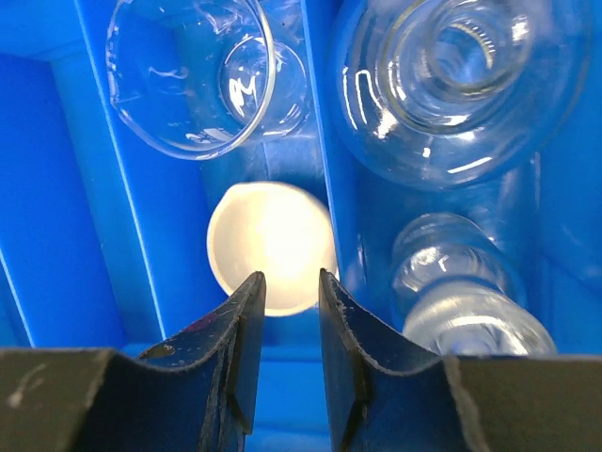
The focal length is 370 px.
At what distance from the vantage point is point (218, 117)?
0.183m

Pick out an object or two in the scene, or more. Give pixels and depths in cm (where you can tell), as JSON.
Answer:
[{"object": "blue bin", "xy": [85, 216], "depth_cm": 22.2}, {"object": "round clear flask", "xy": [452, 85]}, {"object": "small white dome", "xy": [270, 247], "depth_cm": 17.4}, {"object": "clear beaker", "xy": [189, 80]}]

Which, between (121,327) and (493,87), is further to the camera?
(121,327)

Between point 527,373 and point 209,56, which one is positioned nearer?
point 527,373

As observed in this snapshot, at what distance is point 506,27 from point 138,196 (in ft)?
0.459

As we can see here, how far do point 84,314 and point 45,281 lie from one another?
0.031 m

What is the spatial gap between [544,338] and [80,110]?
0.240 metres

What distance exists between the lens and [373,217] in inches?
7.04

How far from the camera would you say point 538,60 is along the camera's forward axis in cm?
10.6

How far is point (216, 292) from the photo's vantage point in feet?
0.654

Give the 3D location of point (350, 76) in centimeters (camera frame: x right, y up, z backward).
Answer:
(1.6, 4.9, -11.9)

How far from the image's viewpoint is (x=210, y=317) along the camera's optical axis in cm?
9.6

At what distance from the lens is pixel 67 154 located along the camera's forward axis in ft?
0.702

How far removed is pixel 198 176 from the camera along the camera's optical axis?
0.193 m

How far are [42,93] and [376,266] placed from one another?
0.674ft

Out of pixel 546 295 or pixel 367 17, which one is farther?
pixel 546 295

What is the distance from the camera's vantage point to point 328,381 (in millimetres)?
104

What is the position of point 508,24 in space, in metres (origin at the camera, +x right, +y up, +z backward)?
(0.059, 0.058, -0.103)
